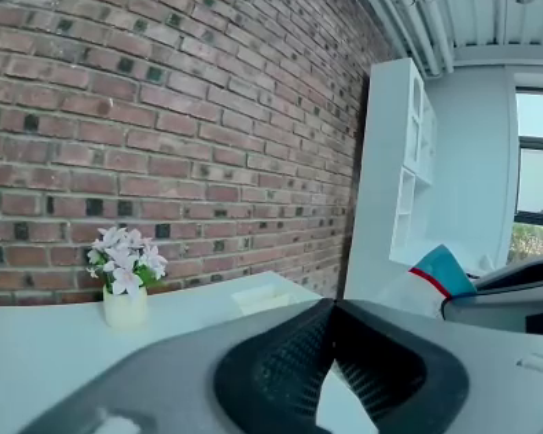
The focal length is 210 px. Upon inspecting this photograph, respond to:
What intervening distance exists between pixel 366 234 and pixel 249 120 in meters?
0.811

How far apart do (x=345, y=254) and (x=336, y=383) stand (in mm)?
988

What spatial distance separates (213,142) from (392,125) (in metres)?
0.882

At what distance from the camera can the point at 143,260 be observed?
416 mm

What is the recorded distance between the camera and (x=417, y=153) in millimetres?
983

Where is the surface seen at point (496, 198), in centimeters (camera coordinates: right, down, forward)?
(195.7, -13.5, 114.3)

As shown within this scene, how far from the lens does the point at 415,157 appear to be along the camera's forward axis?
0.976m

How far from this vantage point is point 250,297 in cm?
41.1

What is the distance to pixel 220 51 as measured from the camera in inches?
21.50

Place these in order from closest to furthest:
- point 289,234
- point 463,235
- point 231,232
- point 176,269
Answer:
point 176,269, point 231,232, point 289,234, point 463,235

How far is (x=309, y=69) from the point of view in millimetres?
770

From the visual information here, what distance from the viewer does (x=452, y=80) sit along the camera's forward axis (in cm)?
132.3

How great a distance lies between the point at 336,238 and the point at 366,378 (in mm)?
1098

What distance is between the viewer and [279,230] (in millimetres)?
845

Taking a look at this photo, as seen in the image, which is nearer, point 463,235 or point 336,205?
point 336,205

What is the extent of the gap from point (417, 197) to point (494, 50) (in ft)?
5.915

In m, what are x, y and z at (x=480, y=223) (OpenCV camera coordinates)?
(1.836, 0.092, 1.260)

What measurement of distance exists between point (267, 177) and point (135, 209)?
431 mm

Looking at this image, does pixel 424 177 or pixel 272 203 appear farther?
pixel 424 177

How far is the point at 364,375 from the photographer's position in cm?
7.2

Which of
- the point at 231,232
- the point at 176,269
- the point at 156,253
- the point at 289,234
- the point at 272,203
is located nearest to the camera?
the point at 156,253

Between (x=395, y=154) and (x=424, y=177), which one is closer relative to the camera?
(x=395, y=154)

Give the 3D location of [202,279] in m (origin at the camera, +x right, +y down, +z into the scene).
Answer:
(-0.224, 0.199, 0.673)
